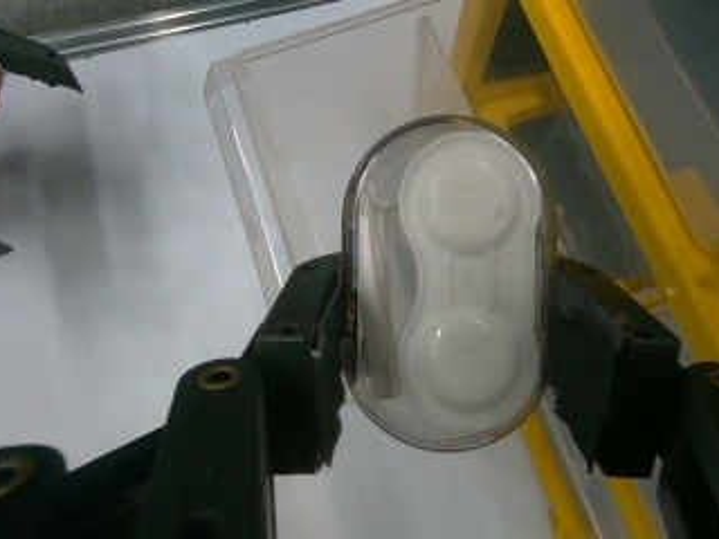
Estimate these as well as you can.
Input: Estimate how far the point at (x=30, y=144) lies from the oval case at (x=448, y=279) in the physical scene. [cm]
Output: My estimate is 40.8cm.
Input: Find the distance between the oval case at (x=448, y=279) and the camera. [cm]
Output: Roughly 8.0cm from the viewpoint.
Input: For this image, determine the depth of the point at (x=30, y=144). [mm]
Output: It's roughly 380mm from the lens.
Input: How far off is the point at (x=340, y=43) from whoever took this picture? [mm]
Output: I'd say 179mm.
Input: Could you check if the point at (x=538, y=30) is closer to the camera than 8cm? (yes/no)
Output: No
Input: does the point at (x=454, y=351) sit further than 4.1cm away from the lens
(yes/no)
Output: Yes
